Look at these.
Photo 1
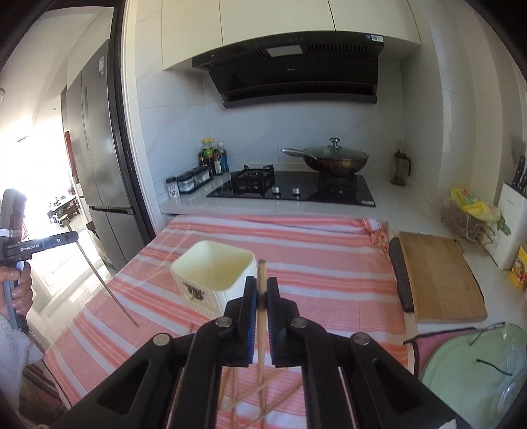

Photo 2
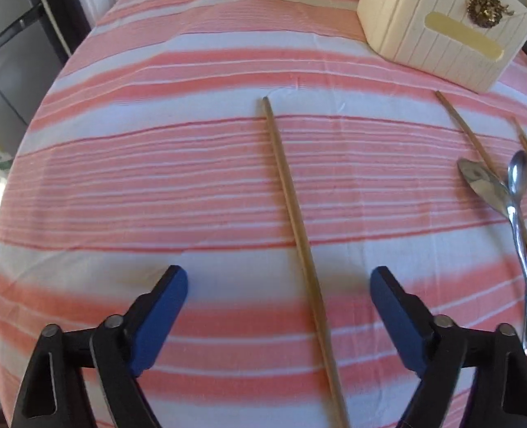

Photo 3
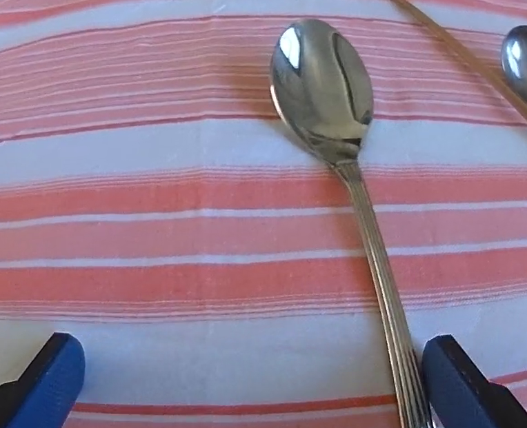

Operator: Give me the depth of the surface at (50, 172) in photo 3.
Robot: 14.8 cm
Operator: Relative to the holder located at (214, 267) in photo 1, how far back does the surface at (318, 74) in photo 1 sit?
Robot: 28.7 cm
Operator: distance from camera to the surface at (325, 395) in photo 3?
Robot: 10.4 cm
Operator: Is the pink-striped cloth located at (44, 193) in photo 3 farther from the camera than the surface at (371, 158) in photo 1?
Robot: No
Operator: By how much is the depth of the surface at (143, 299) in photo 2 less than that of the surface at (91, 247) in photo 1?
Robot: 223.5 cm
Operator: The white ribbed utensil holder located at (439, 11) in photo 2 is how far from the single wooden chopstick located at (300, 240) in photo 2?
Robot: 20.9 cm
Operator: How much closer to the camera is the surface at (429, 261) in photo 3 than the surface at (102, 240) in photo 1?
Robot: 128.9 cm
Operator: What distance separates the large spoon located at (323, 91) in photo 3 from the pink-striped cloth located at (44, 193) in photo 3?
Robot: 10.8 cm
